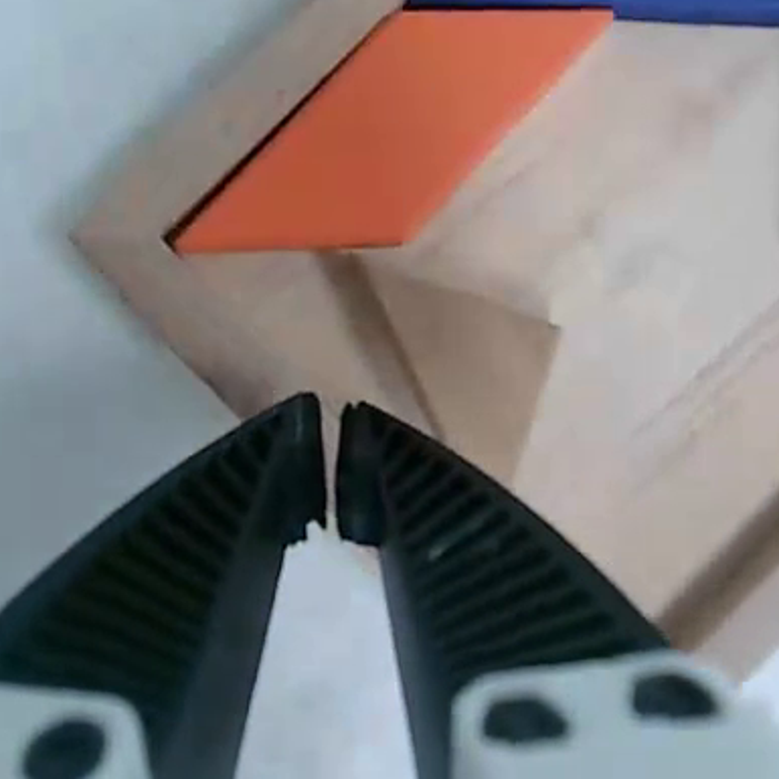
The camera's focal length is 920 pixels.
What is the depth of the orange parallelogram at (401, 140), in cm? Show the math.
Physical size ≈ 2.7 cm
Opposite edges: (333, 71), (454, 193)
Size in pixels = √((454 - 333)² + (193 - 71)²) = 172 px
Depth = focal length × physical size / size in pixels = 920 × 2.7 / 172 = 14.4 cm
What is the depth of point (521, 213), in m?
0.154
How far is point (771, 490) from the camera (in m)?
0.156
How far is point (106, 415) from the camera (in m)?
0.150
